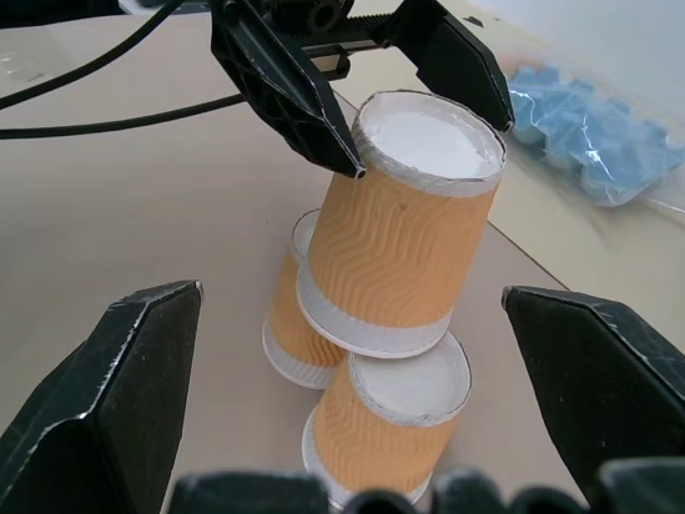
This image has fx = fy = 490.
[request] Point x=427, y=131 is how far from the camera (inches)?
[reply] Depth: 7.2in.
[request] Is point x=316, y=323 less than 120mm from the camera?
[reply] No
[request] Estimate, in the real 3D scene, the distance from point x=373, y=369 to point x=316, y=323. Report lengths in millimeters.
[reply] About 31mm.
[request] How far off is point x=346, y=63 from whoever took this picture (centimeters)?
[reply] Somewhere near 23.7cm.
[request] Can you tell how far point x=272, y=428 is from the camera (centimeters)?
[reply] The depth is 24.1cm.
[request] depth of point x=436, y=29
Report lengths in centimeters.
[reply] I'd estimate 21.6cm.
